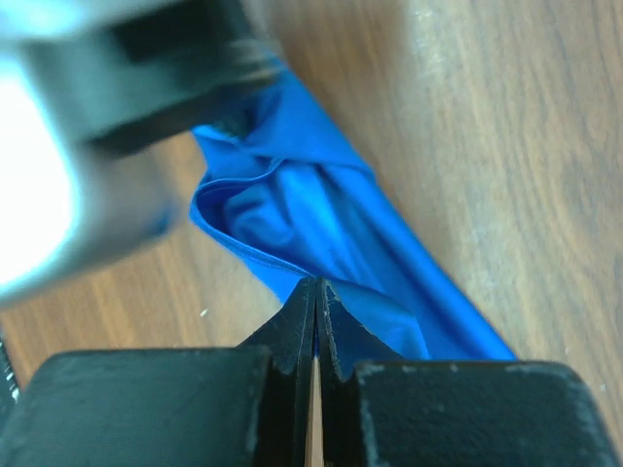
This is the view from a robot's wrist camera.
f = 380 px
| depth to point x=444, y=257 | 19 cm. |
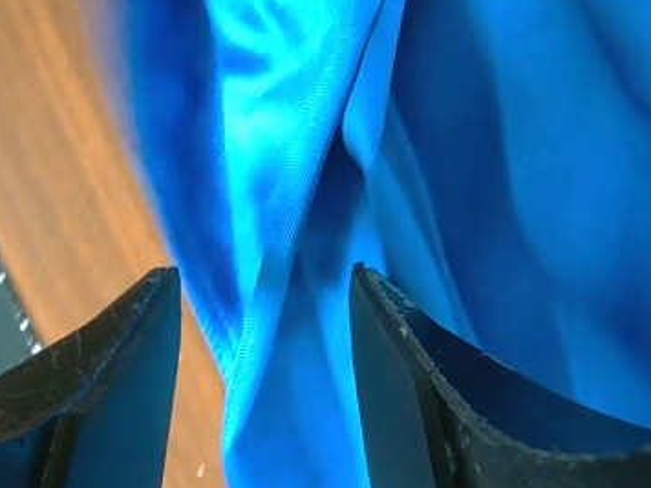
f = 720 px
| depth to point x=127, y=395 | 10 cm. |
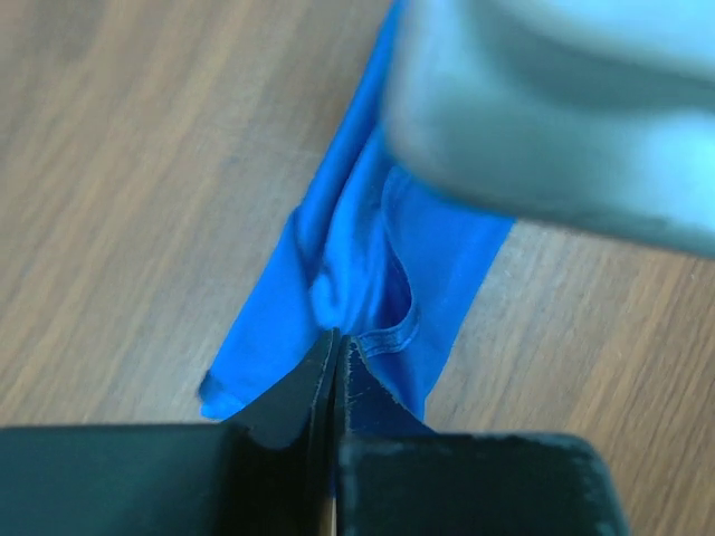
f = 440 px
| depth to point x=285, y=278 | 17 cm. |
